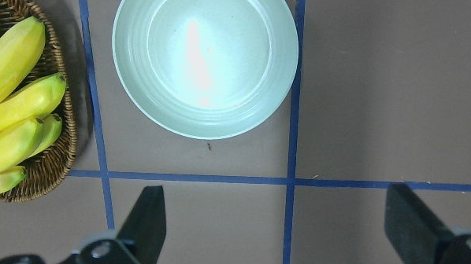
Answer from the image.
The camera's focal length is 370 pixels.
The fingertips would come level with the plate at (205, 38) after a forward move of 26 cm.
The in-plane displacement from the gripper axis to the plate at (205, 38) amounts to 6 cm left and 6 cm up.
